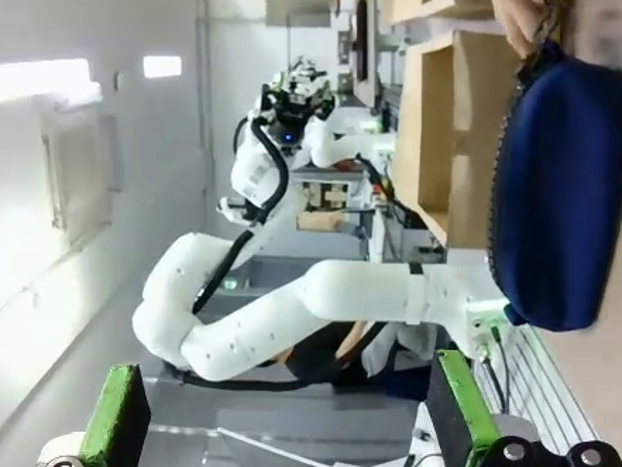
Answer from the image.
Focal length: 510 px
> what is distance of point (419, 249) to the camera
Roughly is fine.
Point (419, 249) sits about 286 cm away.
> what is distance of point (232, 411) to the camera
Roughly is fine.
Point (232, 411) sits about 459 cm away.
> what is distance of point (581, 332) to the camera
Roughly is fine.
Point (581, 332) sits about 39 cm away.
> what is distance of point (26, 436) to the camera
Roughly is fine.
Point (26, 436) sits about 220 cm away.
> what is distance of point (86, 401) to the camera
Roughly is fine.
Point (86, 401) sits about 285 cm away.
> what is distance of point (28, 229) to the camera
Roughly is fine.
Point (28, 229) sits about 228 cm away.
